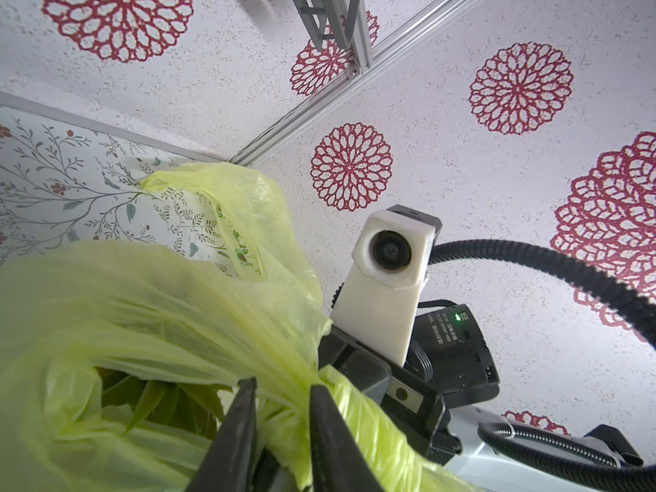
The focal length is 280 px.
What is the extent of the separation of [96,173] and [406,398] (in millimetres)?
436

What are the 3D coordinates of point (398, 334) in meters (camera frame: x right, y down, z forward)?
(0.037, 0.045, 0.158)

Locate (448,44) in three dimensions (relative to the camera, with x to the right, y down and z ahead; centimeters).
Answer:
(25.7, -41.4, 64.0)

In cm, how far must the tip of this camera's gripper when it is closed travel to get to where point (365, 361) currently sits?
6.1

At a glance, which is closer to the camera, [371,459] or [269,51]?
[371,459]

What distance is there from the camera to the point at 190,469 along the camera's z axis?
9.8cm

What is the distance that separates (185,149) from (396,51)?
1.701ft

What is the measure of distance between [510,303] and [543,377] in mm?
160

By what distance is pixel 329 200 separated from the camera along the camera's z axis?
74.5cm

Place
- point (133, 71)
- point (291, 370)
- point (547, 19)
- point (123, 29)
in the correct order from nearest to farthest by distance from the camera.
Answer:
point (291, 370) → point (123, 29) → point (133, 71) → point (547, 19)

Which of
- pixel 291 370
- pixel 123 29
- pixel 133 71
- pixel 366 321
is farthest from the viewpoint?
pixel 133 71

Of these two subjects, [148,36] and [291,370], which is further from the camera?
[148,36]

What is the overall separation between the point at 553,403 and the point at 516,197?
1.371ft

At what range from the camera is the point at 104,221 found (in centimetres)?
32.1

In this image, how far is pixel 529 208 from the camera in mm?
639

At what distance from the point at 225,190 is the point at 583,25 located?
2.464 feet

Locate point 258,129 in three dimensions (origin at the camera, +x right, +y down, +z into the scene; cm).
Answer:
(-18.4, -28.3, 69.0)

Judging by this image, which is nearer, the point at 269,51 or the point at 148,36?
the point at 148,36

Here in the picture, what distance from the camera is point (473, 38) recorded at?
630 millimetres

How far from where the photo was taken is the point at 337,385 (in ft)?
0.298

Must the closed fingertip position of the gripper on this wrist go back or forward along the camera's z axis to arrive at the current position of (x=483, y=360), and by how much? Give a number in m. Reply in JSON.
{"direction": "forward", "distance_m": 0.130}

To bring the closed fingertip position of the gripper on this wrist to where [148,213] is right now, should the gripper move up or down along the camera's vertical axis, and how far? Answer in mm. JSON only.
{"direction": "up", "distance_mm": 97}

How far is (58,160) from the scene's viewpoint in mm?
294

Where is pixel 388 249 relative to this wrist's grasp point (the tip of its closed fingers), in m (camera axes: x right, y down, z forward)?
(0.043, -0.048, 0.052)

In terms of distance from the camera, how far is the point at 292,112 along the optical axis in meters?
0.700

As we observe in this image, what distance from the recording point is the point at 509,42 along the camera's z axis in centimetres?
61.7

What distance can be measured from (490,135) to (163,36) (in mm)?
643
